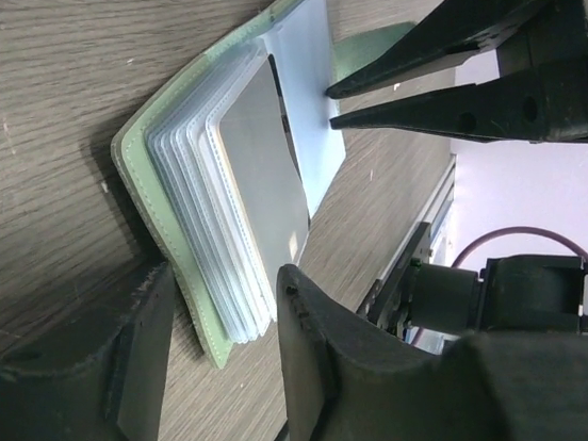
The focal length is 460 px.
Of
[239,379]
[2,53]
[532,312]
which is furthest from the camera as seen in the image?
[532,312]

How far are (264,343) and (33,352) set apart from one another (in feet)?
0.532

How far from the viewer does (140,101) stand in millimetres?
132

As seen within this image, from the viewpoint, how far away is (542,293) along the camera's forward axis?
39.1 cm

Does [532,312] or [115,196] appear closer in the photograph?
[115,196]

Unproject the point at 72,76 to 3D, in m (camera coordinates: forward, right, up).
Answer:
(0.109, -0.056, 0.037)

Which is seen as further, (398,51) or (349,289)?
(349,289)

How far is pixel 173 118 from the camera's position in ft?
0.418

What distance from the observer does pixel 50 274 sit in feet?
0.363

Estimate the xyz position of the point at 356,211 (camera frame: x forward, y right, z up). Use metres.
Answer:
(0.328, 0.042, 0.006)

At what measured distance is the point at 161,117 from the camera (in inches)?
5.06

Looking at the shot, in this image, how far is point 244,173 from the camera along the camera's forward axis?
14.9 cm

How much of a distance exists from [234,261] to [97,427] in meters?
0.094

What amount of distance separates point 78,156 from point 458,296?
383 mm

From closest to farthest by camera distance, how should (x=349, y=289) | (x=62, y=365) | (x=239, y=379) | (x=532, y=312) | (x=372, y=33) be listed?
(x=62, y=365), (x=239, y=379), (x=372, y=33), (x=349, y=289), (x=532, y=312)

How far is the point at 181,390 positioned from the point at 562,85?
6.18 inches

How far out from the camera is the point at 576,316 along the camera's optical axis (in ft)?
1.231

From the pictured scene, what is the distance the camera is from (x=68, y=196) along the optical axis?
11.3 centimetres

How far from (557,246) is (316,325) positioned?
2.329 ft

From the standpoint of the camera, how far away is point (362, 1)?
0.290m

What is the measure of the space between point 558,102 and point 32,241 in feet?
0.478

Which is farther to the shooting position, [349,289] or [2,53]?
[349,289]

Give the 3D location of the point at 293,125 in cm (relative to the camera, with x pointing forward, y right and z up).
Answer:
(19.3, -0.1, 4.0)
